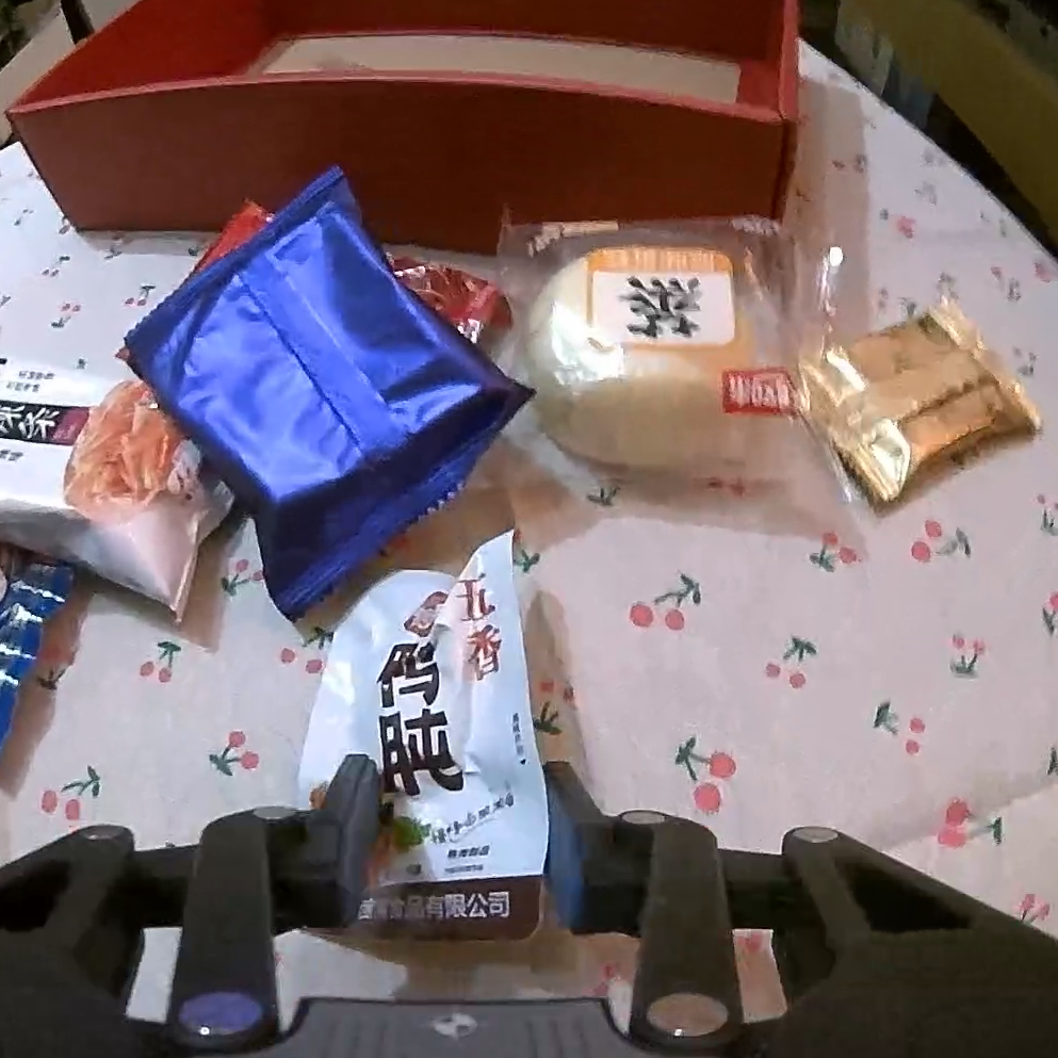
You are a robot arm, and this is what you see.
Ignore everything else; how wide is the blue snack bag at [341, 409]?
Approx. 2.6 in.
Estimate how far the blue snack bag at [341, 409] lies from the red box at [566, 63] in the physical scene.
Approx. 9.8 in.
